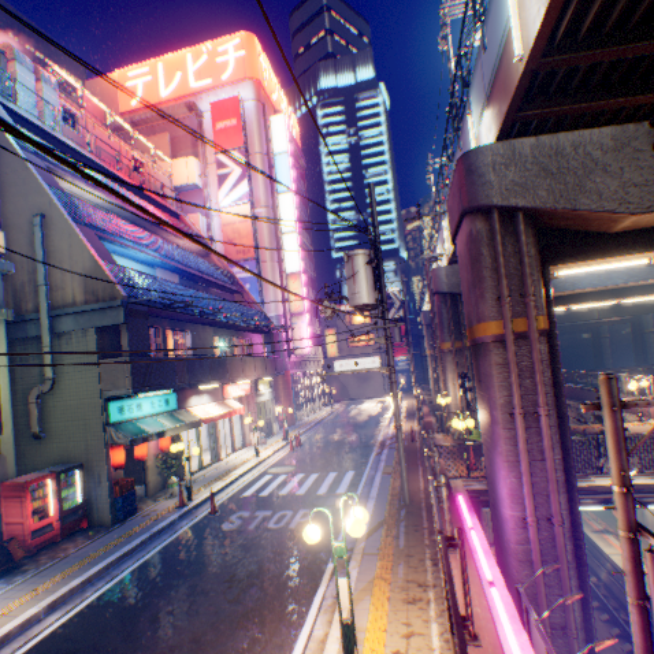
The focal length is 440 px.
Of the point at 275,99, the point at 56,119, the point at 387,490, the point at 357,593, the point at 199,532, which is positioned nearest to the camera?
the point at 357,593

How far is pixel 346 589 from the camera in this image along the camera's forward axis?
256 inches

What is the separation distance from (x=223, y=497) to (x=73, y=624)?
27.6 ft

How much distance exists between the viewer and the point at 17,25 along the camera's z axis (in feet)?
190

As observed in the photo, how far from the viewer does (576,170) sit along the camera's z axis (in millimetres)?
10550

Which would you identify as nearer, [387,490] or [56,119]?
[387,490]

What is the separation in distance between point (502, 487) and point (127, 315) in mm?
12213

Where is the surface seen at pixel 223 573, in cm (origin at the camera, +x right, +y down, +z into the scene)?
(-245, 585, 988)

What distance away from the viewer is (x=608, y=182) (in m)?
10.4

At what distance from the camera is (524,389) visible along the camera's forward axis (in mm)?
10974

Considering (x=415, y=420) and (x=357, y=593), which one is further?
(x=415, y=420)

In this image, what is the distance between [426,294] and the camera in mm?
47619

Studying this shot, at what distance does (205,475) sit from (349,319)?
4248cm

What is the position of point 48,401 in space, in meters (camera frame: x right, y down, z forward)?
(-9.57, 2.57, 14.30)

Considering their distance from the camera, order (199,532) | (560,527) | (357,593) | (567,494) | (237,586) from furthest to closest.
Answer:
(199,532) → (567,494) → (560,527) → (237,586) → (357,593)

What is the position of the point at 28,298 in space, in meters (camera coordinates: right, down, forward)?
(-10.48, -0.96, 14.72)

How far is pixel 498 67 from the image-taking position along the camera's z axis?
32.6 ft

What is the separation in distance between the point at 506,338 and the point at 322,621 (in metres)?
7.38

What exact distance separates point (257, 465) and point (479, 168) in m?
16.7

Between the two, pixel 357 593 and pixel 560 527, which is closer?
pixel 357 593

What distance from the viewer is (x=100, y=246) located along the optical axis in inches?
614

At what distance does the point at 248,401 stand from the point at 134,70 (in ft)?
107

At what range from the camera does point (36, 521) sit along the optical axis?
11.8m
